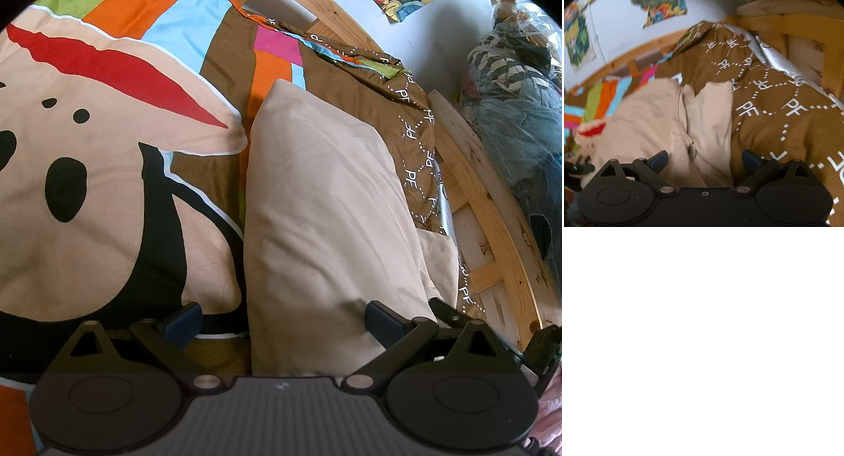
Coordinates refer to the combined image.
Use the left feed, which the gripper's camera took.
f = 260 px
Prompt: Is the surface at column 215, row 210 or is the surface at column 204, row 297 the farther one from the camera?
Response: The surface at column 215, row 210 is further away.

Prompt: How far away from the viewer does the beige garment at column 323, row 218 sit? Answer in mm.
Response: 159 mm or so.

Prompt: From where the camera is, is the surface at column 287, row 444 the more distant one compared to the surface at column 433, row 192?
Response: No

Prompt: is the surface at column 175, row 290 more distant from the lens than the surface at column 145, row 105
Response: No

